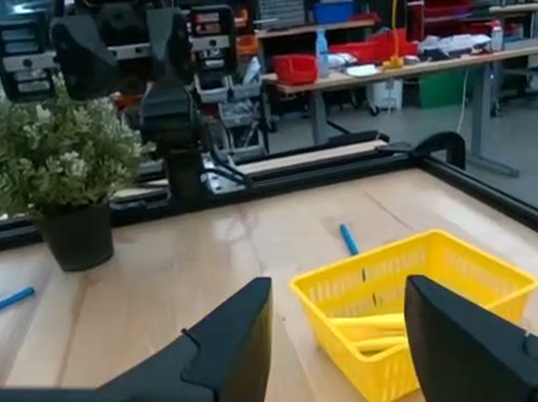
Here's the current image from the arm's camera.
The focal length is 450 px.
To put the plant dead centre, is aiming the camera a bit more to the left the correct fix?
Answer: Yes
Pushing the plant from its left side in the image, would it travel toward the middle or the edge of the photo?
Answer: The middle
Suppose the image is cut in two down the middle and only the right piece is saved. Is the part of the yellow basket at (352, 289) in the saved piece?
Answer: Yes
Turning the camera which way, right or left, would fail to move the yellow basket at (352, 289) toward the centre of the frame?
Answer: Left
